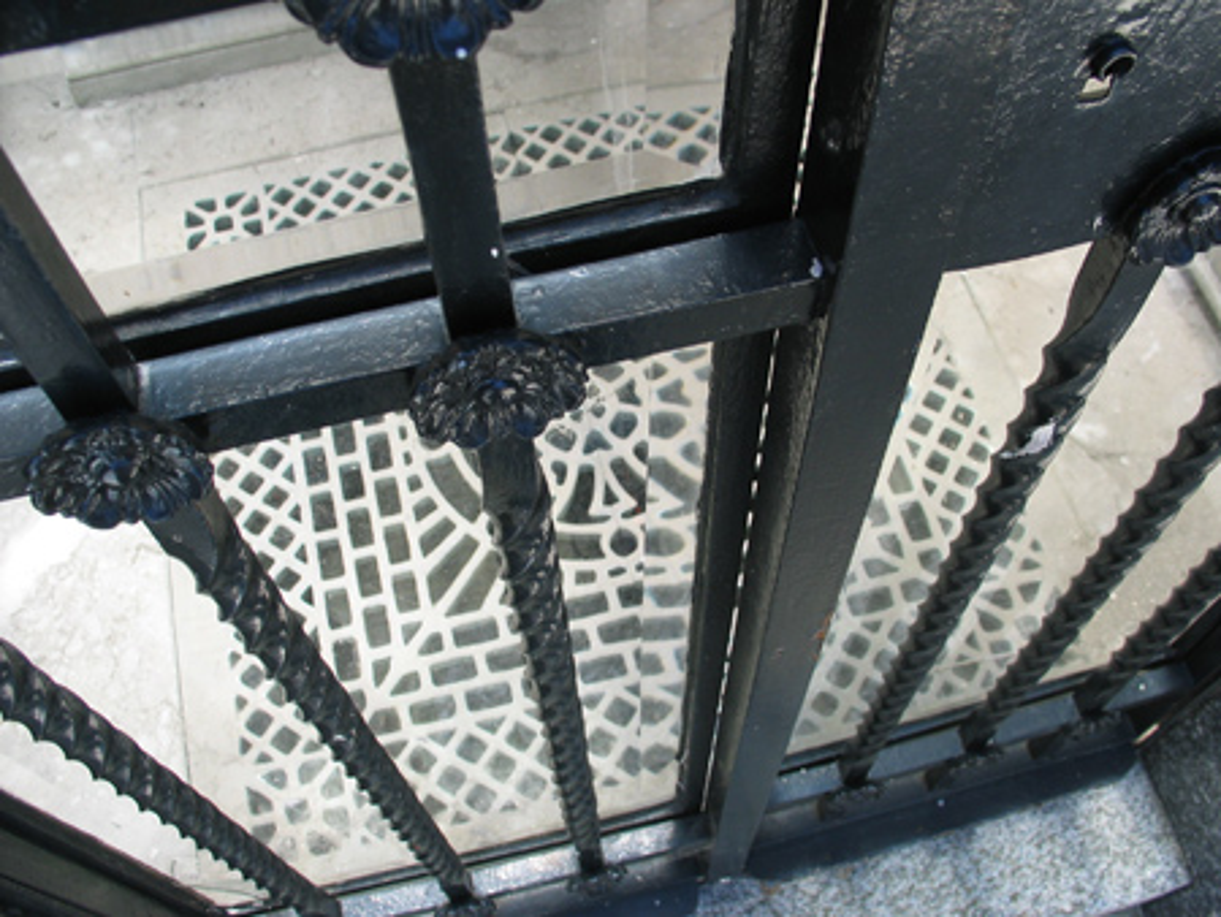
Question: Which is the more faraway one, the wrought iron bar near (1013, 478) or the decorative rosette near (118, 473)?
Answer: wrought iron bar

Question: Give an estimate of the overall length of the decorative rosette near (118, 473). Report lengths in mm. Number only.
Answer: 93

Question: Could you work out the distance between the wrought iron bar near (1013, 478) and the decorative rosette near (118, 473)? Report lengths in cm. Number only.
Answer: 63.9

